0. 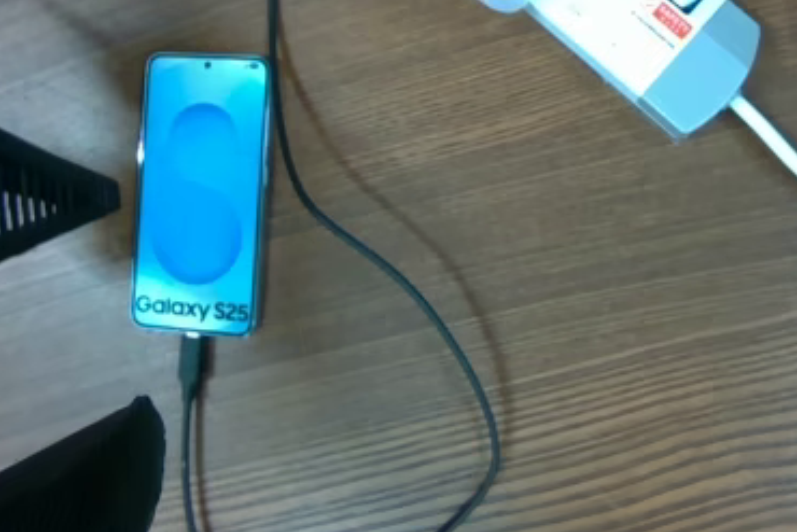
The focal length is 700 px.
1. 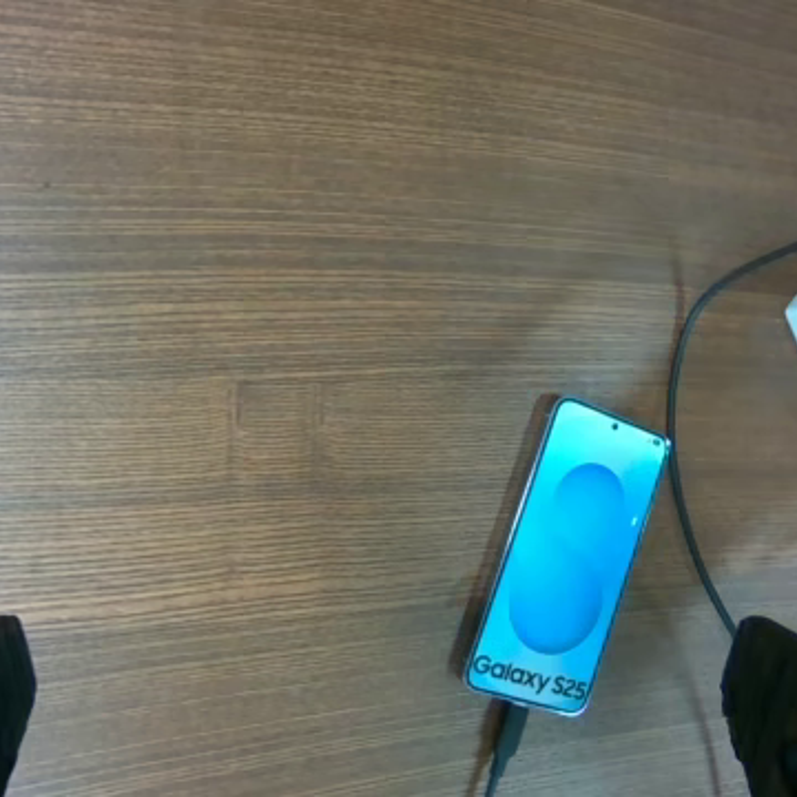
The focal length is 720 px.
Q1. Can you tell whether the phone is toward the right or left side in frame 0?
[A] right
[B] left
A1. [B] left

